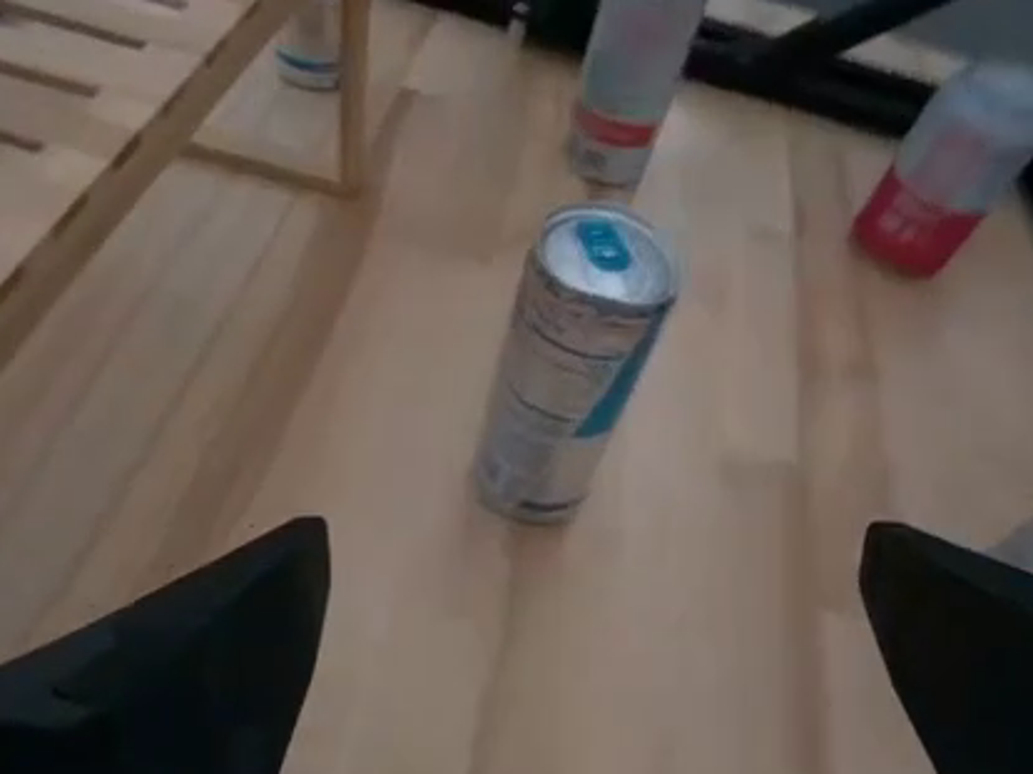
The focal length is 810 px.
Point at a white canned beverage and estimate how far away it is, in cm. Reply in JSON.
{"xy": [601, 277], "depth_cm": 25.8}
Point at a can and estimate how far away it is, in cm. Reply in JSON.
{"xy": [613, 115], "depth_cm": 47.6}
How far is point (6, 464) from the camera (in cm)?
31.8
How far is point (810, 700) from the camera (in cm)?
33.1
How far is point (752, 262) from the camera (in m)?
0.500
